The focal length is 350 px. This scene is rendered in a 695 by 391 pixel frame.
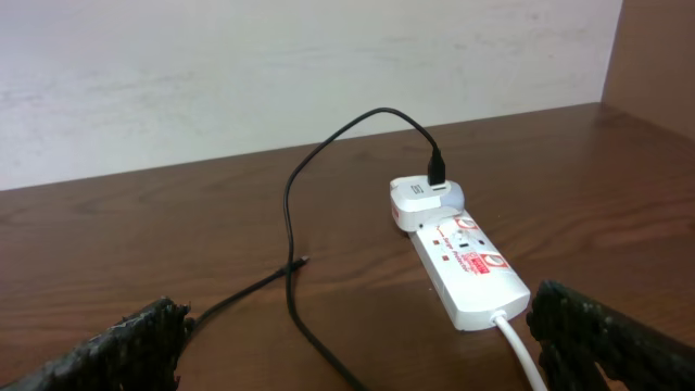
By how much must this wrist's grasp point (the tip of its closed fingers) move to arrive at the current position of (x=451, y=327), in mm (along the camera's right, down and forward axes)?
(84, 69, 179)

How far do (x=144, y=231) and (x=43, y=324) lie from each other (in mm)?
136

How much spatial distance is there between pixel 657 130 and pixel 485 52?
27.7 centimetres

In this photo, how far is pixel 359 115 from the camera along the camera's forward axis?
59.1 centimetres

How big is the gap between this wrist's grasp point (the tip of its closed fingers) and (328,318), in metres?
0.210

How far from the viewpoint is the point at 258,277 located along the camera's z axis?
34.4 centimetres

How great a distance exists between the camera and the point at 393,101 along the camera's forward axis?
58.5 centimetres

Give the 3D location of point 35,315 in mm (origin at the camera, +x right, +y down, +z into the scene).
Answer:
(-293, 115, 331)

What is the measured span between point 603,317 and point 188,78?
0.577 metres

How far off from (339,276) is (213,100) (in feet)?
1.214

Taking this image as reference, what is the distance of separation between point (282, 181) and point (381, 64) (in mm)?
242

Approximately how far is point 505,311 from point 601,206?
0.708 ft

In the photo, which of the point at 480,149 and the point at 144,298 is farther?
the point at 480,149

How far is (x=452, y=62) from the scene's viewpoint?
56.4 cm

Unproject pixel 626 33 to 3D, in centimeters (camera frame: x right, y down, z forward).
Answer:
(44.8, -25.5, 55.4)

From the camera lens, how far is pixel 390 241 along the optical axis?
0.369 meters

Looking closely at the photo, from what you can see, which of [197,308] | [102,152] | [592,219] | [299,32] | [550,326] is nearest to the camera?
[550,326]

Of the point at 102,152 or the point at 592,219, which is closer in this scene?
the point at 592,219

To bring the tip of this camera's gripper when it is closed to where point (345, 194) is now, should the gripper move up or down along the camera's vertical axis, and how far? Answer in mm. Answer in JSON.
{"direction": "up", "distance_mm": 34}

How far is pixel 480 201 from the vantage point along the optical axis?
1.361ft

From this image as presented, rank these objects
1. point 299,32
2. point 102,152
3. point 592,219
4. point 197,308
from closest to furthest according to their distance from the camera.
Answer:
point 197,308 < point 592,219 < point 299,32 < point 102,152

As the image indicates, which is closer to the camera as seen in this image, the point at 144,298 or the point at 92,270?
the point at 144,298

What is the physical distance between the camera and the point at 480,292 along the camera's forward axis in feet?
0.875

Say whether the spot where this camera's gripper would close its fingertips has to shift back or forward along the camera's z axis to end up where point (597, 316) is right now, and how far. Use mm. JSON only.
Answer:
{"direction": "back", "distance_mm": 23}

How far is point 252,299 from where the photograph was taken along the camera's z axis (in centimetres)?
32.1

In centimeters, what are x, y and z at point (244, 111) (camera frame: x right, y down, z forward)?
(-15.9, -13.2, 56.4)

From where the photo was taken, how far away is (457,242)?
1.043 ft
